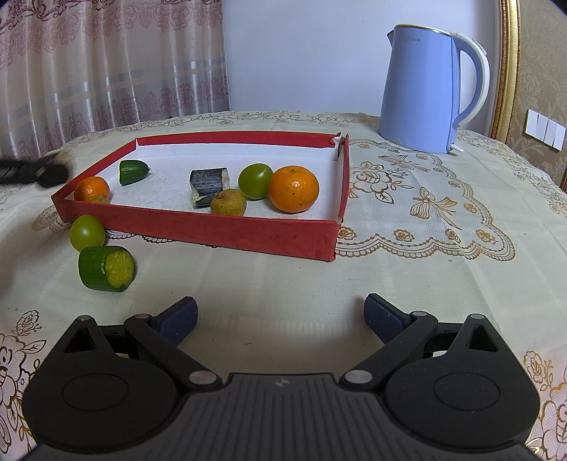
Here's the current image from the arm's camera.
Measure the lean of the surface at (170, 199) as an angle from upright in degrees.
89 deg
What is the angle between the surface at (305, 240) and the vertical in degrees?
3 deg
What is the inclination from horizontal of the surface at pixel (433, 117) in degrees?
85 deg
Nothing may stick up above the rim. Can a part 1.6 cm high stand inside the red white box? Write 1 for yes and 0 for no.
1
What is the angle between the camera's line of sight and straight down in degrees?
53 deg
